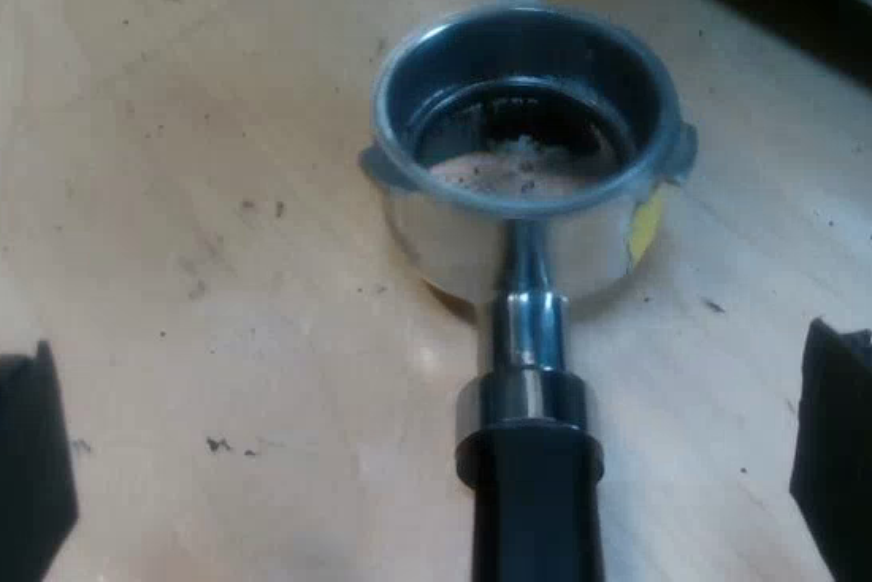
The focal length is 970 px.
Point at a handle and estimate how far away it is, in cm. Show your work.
Position in the image: (535, 471)
Edges: (476, 503), (595, 501)
Size in pixels = sqrt((595 - 476)**2 + (503 - 501)**2) = 119 px
Physical size ~ 1.9 cm
Distance = focal length * physical size / size in pixels = 970 * 1.9 / 119 = 15.5 cm
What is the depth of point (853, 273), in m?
0.21
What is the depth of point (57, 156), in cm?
23.0
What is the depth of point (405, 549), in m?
0.18
